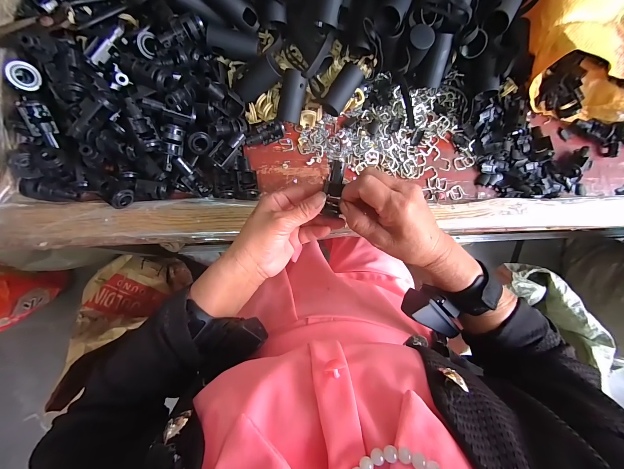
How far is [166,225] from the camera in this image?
1.096 ft

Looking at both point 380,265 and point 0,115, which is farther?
point 380,265

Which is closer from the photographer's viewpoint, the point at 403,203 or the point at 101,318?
the point at 403,203

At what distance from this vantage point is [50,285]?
2.818 ft

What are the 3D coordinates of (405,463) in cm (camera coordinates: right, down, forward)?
(4.8, 11.7, 13.9)

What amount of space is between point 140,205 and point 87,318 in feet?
1.567

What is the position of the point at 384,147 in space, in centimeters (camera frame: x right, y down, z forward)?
(10.5, -12.6, 39.4)

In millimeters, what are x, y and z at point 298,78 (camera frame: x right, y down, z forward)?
(-18, -196, 342)

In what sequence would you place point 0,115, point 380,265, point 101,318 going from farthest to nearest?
point 101,318 → point 380,265 → point 0,115

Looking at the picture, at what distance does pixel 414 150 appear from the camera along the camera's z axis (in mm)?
401

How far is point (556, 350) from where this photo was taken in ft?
0.856

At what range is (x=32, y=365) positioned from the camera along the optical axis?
92.5 cm

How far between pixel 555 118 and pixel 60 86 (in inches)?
26.30

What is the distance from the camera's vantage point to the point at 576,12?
13.01 inches

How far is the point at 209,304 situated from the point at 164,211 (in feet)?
0.496

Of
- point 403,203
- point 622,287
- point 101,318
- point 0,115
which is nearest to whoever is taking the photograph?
point 403,203

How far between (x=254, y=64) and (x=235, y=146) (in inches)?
4.47

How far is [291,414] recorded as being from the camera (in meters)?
0.167

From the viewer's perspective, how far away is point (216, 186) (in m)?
0.344

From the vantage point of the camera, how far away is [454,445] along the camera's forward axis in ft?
0.478

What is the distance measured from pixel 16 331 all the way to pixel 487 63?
1.433 metres

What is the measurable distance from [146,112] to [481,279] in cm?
39.4

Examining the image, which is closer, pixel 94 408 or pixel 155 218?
pixel 94 408
